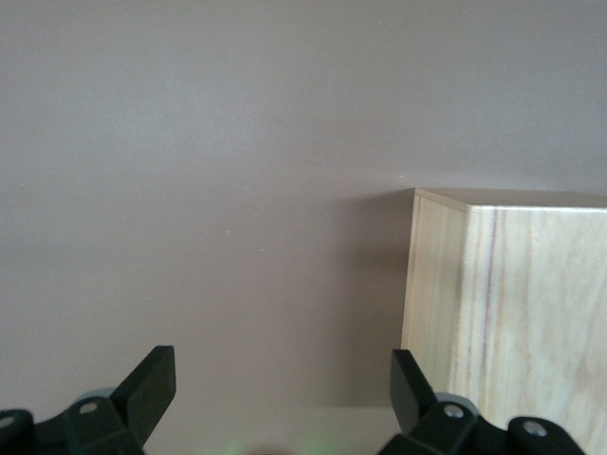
To be level with the block at pixel column 505, row 326, the gripper must still advance 0.254 m.
With the gripper as reference, the block at pixel column 505, row 326 sits to the right.
